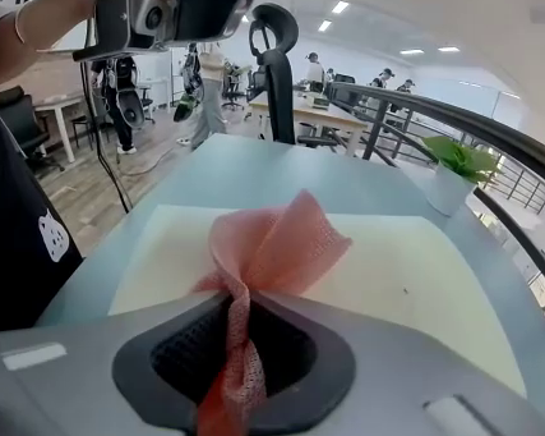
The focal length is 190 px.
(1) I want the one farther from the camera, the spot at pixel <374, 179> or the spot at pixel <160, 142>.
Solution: The spot at pixel <160, 142>.
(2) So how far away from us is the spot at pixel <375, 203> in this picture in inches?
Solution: 14.7 inches.
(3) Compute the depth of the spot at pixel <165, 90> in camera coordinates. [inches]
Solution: 137.4 inches.
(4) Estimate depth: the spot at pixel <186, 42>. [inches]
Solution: 4.5 inches.
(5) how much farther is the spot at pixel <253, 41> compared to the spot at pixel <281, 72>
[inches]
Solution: 4.2 inches.
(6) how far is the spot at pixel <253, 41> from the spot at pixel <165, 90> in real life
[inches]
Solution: 178.4 inches.
